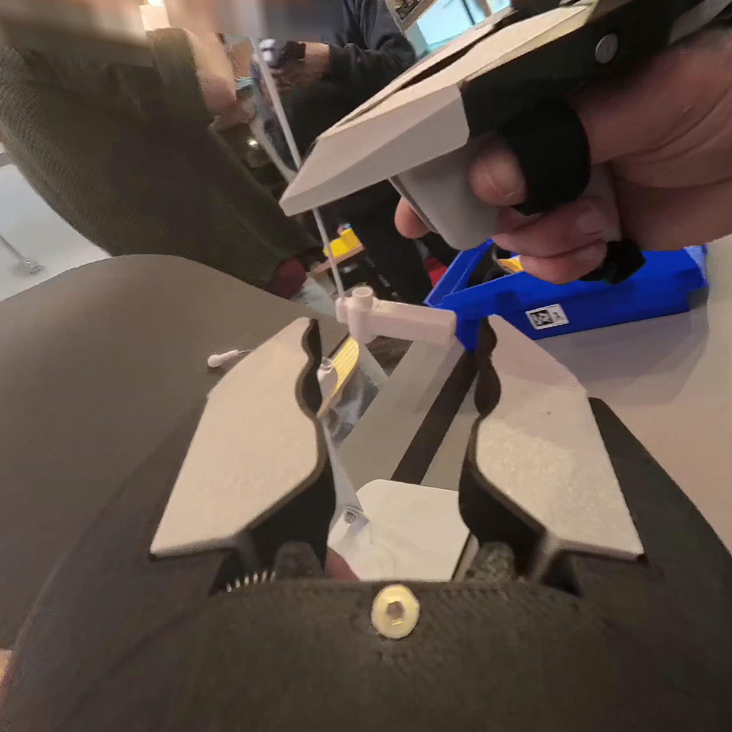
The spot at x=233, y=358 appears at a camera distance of 32.2 centimeters.
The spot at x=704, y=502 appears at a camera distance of 22.4 centimeters.
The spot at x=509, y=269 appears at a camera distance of 46.9 centimeters.
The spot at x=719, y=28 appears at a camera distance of 10.2 centimeters.
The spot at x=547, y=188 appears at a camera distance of 11.3 centimeters.
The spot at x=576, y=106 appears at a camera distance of 10.6 centimeters.
